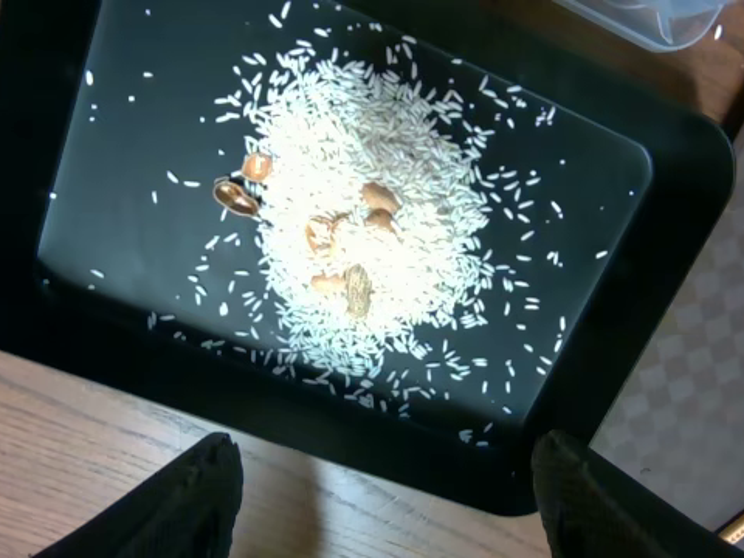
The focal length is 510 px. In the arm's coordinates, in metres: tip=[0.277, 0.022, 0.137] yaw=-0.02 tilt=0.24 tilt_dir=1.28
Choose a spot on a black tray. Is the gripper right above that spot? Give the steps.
Black tray: pixel (633, 161)
Where the gripper would land: (361, 284)
Error right in the image ~ 0.123 m
Error up in the image ~ 0.056 m
Image right, in the arm's axes = (cos(yaw), sin(yaw)) = (cos(-0.02), sin(-0.02)) = (1.000, -0.020)
Image up, in the arm's axes = (-sin(yaw), cos(yaw)) = (0.020, 1.000)
Move = error right * image right + error up * image up = 0.123 * (1.000, -0.020) + 0.056 * (0.020, 1.000) = (0.124, 0.054) m
New position = tip + move = (0.277, 0.022) + (0.124, 0.054) = (0.401, 0.076) m
Distance to move = sqrt(0.124**2 + 0.054**2) = 0.135 m
Lined up (within 0.02 m)? 0.135 >= 0.02, so no
